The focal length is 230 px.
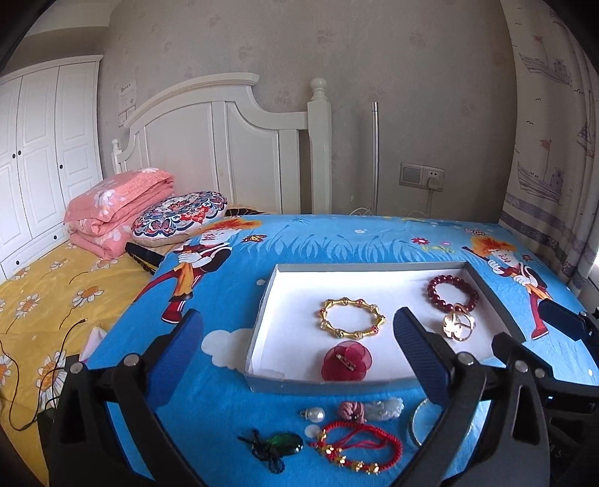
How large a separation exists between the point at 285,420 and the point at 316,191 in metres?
0.781

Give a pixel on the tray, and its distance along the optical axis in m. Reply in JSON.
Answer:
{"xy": [262, 330], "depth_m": 0.222}

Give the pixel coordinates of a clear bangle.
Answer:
[423,423]

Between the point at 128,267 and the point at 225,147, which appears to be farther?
the point at 225,147

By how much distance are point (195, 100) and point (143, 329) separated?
3.360 ft

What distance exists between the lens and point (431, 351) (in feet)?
0.233

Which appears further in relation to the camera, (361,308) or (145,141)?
(145,141)

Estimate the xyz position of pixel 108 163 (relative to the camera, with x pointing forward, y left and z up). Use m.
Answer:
(1.329, 1.578, 0.691)

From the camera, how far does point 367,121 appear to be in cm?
72.7

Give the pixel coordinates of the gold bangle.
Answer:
(352, 313)

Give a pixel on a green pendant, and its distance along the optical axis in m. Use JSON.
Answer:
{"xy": [285, 444], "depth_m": 0.127}

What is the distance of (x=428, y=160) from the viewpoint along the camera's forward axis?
2.332 ft

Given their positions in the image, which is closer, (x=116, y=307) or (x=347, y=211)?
(x=116, y=307)

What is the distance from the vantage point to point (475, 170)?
0.647m

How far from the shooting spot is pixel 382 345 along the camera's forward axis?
0.211 meters

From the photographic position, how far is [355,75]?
0.655 m

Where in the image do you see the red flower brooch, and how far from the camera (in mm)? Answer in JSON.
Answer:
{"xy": [346, 362], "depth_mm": 177}

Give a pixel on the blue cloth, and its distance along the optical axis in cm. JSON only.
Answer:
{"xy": [225, 412], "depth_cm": 15.4}

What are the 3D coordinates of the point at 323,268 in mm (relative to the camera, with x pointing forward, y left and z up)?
(305, -33, -28)

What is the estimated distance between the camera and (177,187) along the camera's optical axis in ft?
3.583

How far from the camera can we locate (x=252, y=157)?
2.912ft

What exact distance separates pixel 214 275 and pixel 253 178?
2.213 feet

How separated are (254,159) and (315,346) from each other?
2.740 ft
